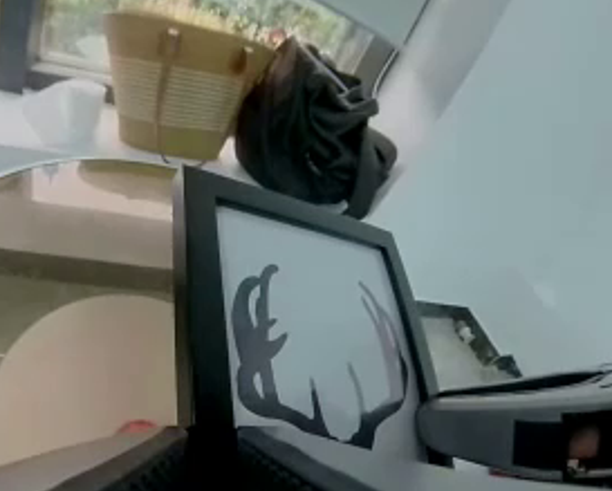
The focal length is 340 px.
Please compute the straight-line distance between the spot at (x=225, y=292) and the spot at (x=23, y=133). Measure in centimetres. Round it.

Best guess: 62 cm.

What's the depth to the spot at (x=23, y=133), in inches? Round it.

That's 18 in.

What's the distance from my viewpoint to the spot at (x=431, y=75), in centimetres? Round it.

The depth is 78 cm.

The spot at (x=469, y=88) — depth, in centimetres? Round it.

Around 73 cm.

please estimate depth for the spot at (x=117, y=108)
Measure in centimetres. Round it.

That's 56 cm.

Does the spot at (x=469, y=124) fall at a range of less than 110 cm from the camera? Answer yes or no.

Yes.

